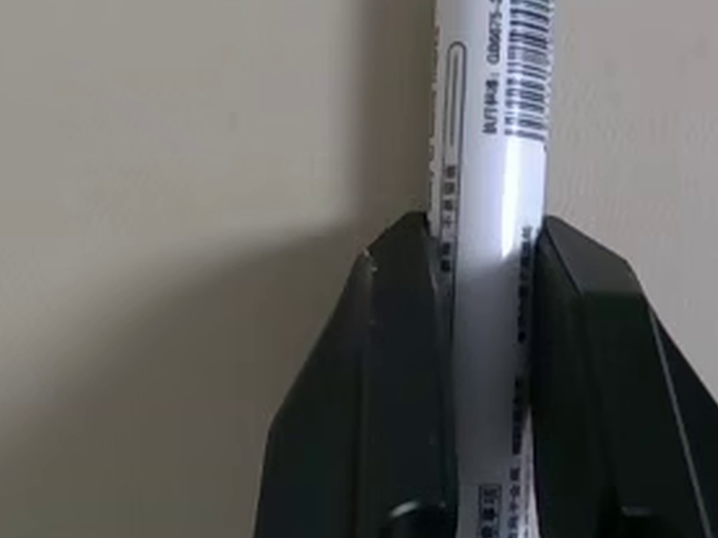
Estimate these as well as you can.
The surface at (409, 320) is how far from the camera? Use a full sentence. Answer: From the lens, the surface at (409, 320) is about 98mm away.
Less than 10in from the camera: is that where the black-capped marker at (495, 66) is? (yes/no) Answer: Yes.
